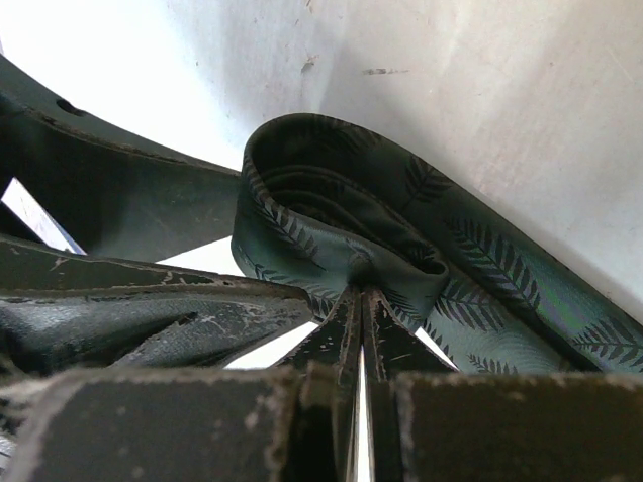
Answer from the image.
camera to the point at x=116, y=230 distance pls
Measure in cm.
17.1 centimetres

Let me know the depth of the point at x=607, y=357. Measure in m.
0.112 metres

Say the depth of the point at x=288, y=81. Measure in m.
0.168 metres

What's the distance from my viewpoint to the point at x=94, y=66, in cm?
28.5 centimetres

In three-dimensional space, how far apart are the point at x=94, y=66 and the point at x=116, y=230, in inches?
6.6 inches

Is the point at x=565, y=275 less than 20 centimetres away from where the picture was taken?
yes

